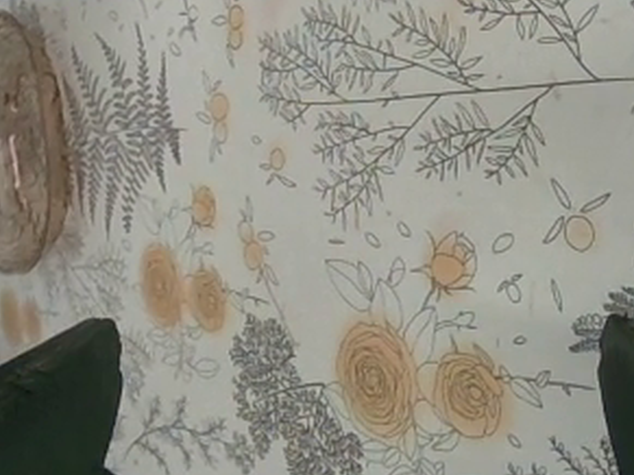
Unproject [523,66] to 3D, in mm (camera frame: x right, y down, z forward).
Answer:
(55, -46, 225)

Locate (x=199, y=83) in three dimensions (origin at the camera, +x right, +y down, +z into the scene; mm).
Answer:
(-48, -63, 354)

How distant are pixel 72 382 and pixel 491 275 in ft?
0.472

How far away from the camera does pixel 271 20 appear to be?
12.21 inches

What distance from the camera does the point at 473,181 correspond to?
24.3 cm

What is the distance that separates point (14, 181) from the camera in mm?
525

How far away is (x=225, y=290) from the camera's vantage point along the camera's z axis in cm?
35.5

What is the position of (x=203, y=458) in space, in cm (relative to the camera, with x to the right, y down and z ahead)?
(-5.0, 9.8, 38.6)

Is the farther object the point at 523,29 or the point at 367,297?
the point at 367,297

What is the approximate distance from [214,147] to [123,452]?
0.190 metres

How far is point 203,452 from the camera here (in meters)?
0.386

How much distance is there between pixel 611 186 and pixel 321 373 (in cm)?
13.9

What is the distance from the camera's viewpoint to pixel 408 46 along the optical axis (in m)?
0.258

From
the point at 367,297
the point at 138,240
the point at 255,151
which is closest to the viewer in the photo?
the point at 367,297

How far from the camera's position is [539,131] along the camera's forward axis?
0.732 ft

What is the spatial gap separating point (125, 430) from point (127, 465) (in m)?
0.019

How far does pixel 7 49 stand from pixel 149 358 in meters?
0.212

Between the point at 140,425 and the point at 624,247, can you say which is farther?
the point at 140,425

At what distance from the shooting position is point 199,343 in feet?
1.241

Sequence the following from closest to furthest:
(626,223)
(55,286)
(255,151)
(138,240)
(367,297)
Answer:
(626,223) < (367,297) < (255,151) < (138,240) < (55,286)

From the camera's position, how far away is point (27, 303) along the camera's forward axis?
1.783 feet
